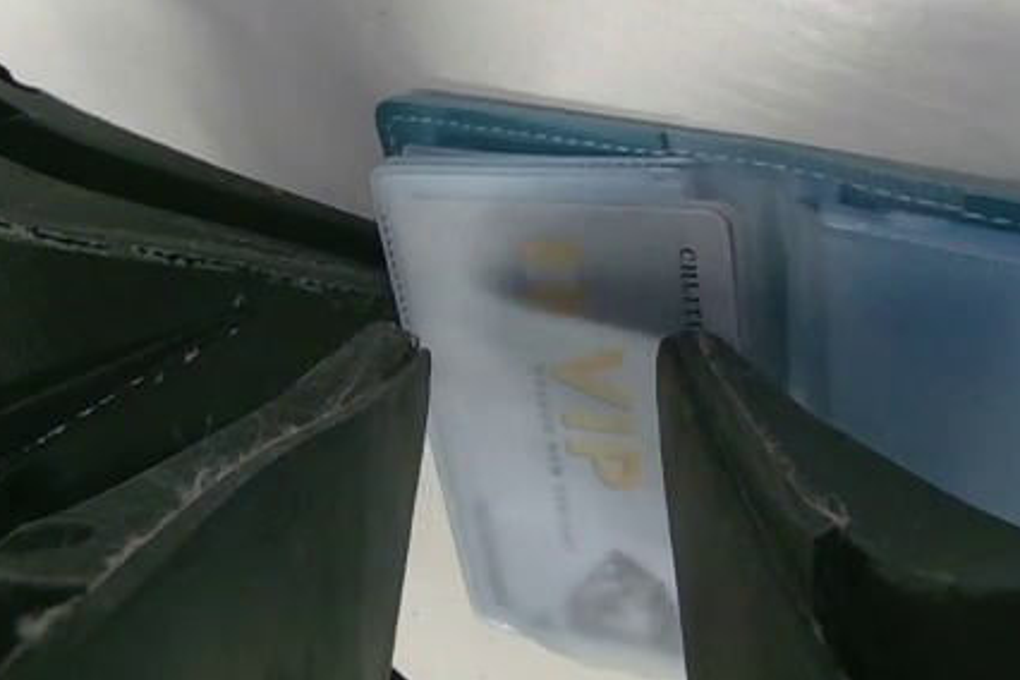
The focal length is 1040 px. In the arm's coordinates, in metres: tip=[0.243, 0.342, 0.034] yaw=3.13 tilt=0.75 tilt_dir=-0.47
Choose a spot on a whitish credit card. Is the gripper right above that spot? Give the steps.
Whitish credit card: pixel (547, 288)
Spot straight below the gripper: (574, 319)
Gap right in the picture ≈ -0.005 m
Gap up in the picture ≈ 0.004 m
Picture right, in the arm's axes = (cos(yaw), sin(yaw)) = (cos(3.13), sin(3.13)) = (-1.000, 0.012)
Picture up, in the arm's axes = (-sin(yaw), cos(yaw)) = (-0.012, -1.000)
Move = gap right × picture right + gap up × picture up = -0.005 × (-1.000, 0.012) + 0.004 × (-0.012, -1.000) = (0.005, -0.004) m
Target = tip + move = (0.243, 0.342) + (0.005, -0.004) = (0.248, 0.338) m
Length of the move = √(0.005² + (-0.004)²) = 0.006 m
Lined up (within 0.02 m)? 0.006 < 0.02, so yes
